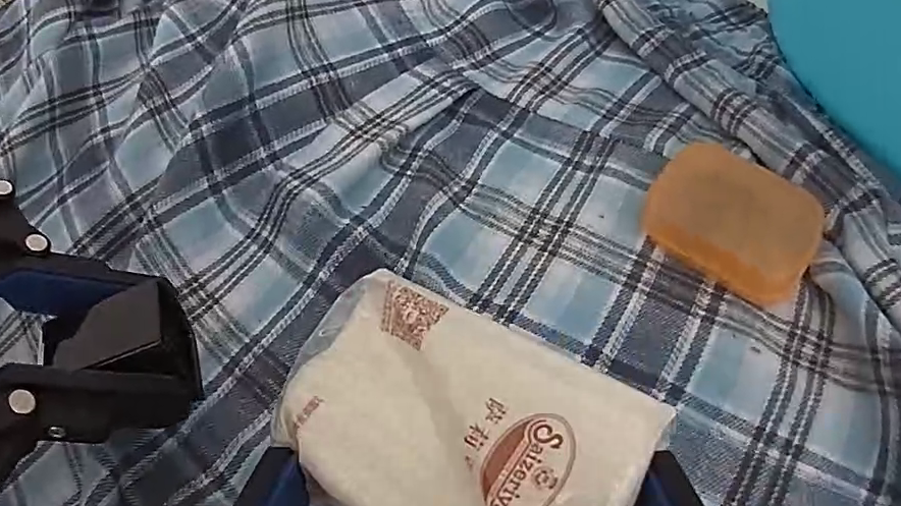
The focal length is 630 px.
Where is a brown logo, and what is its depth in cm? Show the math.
Position in the image: (530, 458)
Endpoints: (497, 439), (555, 497)
Apparent size = √((555 - 497)² + (497 - 439)²) = 82 px
Real size ≈ 1.5 cm
Depth = focal length × real size / apparent size = 630 × 1.5 / 82 = 11.5 cm
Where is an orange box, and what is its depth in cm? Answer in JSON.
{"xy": [718, 210], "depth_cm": 19.5}
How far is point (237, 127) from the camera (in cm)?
25.0
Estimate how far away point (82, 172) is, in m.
0.254
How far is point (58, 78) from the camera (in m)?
0.258
